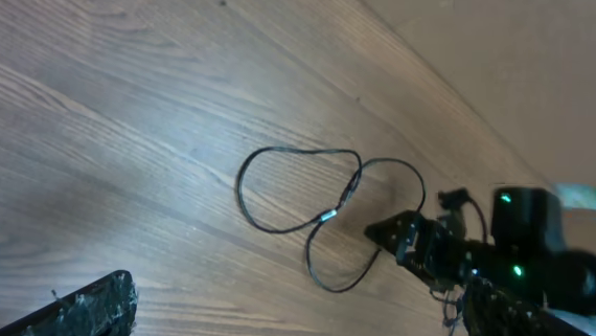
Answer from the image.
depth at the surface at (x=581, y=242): 85.9 cm
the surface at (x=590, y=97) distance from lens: 57.8 cm
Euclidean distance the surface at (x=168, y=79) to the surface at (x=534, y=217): 47.0 cm
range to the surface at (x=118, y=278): 8.8 cm
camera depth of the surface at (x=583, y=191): 88.6 cm
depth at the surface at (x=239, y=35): 48.4 cm
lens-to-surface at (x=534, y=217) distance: 37.6 cm
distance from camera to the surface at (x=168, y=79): 44.0 cm
